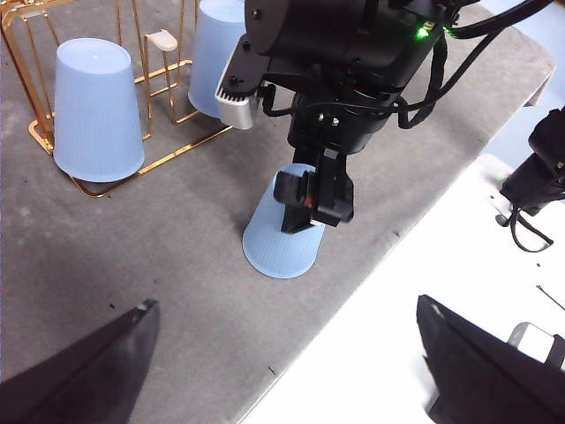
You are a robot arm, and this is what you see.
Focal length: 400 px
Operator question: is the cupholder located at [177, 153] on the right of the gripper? no
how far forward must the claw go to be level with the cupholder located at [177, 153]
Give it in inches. 14.7 in
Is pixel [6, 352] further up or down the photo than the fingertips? down
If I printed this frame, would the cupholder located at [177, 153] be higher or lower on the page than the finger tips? higher
